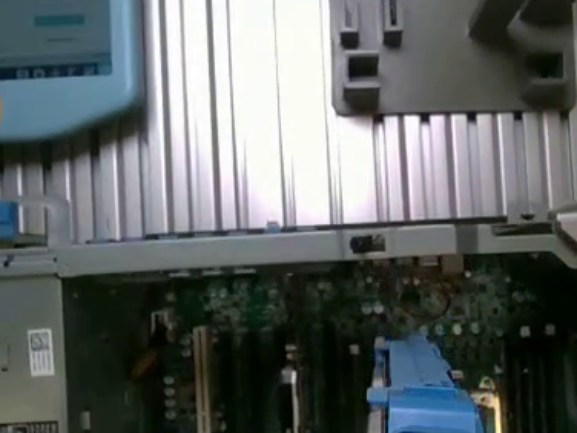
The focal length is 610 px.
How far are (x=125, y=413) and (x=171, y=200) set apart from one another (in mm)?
177

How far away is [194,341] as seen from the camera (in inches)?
18.90

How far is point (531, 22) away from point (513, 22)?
1.5 centimetres

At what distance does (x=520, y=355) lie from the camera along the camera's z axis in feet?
1.517

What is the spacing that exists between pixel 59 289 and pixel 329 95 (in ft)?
0.896

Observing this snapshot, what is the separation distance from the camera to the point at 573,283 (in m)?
0.427

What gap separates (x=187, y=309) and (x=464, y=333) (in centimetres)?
22.4

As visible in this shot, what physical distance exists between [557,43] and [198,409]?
16.61 inches

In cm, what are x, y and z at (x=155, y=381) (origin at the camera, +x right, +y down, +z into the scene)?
(-10.3, 13.0, 48.2)

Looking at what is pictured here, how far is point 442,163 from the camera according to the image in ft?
1.653

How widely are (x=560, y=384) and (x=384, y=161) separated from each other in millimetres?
234

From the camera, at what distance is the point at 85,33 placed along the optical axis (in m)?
0.504

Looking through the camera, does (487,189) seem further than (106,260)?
Yes

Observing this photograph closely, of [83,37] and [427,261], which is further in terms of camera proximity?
[83,37]

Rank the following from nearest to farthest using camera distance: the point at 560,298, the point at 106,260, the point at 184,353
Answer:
1. the point at 106,260
2. the point at 560,298
3. the point at 184,353

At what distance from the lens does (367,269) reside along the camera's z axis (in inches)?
18.78

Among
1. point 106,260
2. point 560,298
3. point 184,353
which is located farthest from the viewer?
point 184,353

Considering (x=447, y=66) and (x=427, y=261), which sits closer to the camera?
(x=427, y=261)

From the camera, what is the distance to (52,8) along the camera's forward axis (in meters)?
0.509

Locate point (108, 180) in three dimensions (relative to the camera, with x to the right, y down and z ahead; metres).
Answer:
(-0.147, -0.029, 0.524)

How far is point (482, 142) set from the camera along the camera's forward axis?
50.2 cm

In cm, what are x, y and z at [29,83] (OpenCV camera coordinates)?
(-19.7, -10.1, 49.8)

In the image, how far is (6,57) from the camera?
509 mm
